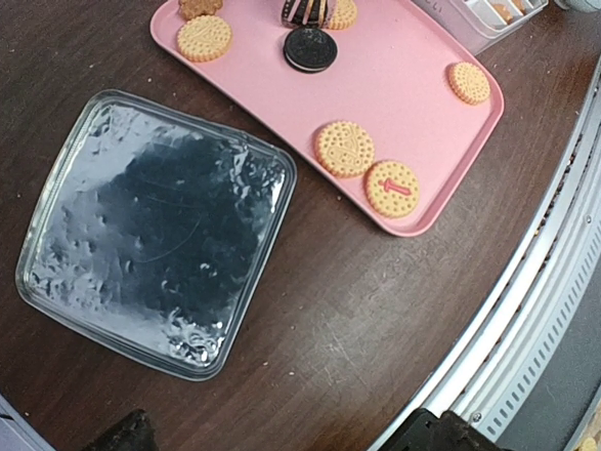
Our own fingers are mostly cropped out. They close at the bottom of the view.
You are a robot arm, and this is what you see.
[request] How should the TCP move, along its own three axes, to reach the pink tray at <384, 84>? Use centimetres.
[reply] 8.1 cm to the right, 11.4 cm up and 25.4 cm forward
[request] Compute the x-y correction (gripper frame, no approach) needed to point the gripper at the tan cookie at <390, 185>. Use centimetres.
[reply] 7.8 cm to the right and 2.9 cm up
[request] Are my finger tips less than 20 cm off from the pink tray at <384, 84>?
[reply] no
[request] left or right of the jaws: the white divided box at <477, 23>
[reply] right
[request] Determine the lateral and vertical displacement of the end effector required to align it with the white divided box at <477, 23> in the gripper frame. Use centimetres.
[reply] 17.7 cm to the right and 19.0 cm up
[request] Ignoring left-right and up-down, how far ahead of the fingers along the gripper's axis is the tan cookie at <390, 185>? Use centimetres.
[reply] 20.5 cm
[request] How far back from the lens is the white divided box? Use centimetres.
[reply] 24.5 cm
